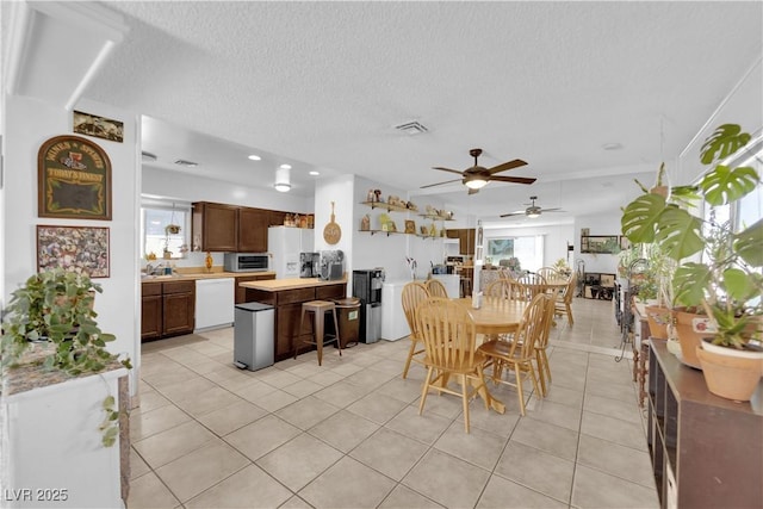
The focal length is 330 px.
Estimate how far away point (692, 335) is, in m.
1.500
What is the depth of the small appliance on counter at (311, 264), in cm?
459.8
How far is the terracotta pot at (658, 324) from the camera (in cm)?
210.0
